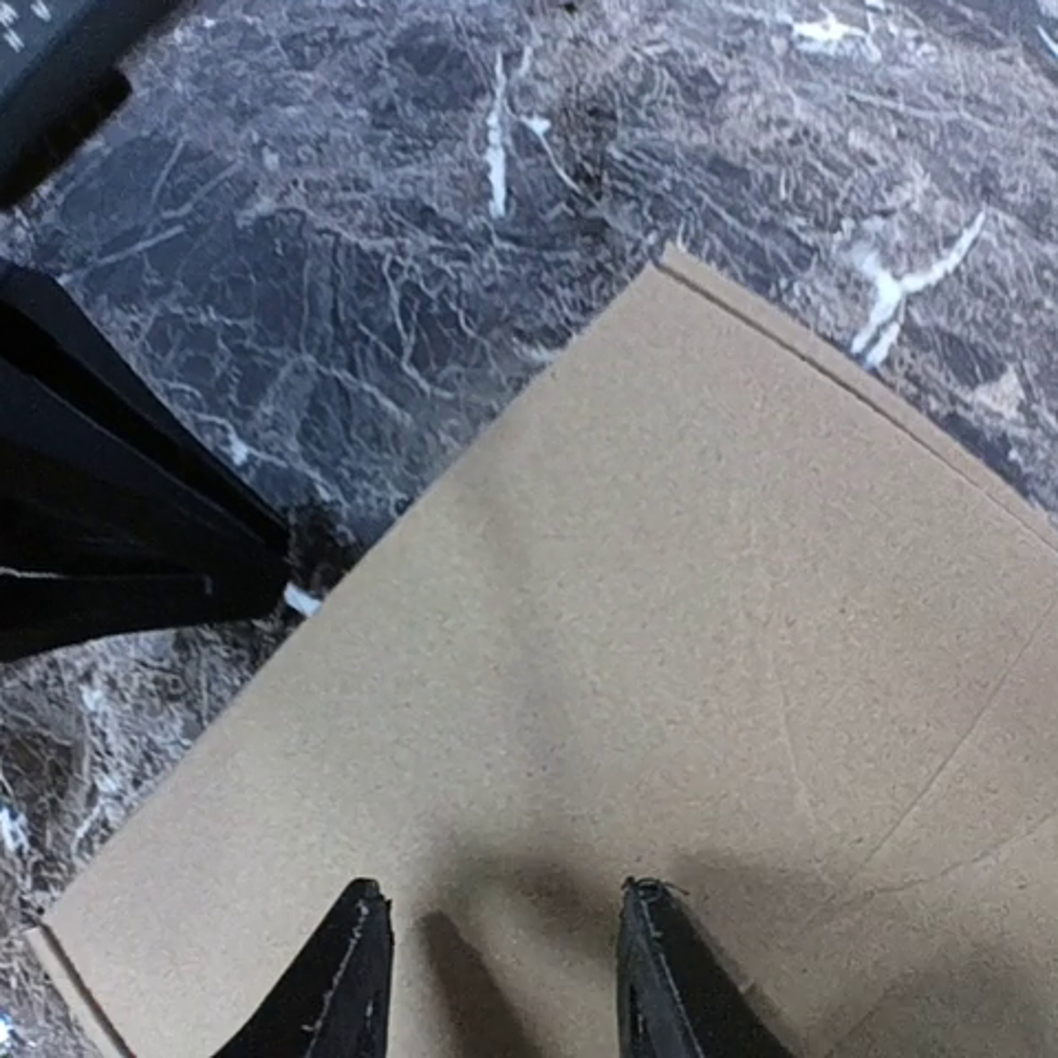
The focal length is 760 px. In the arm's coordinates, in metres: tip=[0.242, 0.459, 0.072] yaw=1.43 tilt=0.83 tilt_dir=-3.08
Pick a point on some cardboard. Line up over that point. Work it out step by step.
Cardboard: at (717, 633)
Going straight down, the gripper lands at: (552, 882)
Gap right in the image ≈ 0.033 m
Gap up in the image ≈ 0.048 m
Image right, in the arm's axes = (cos(yaw), sin(yaw)) = (cos(1.43), sin(1.43)) = (0.140, 0.990)
Image up, in the arm's axes = (-sin(yaw), cos(yaw)) = (-0.990, 0.140)
Move = gap right × image right + gap up × image up = 0.033 × (0.140, 0.990) + 0.048 × (-0.990, 0.140) = (-0.043, 0.039) m
Target = tip + move = (0.242, 0.459) + (-0.043, 0.039) = (0.199, 0.498) m
Length of the move = √((-0.043)² + 0.039²) = 0.058 m
Lined up to begin with (within 0.02 m)? 0.058 ≥ 0.02, so no
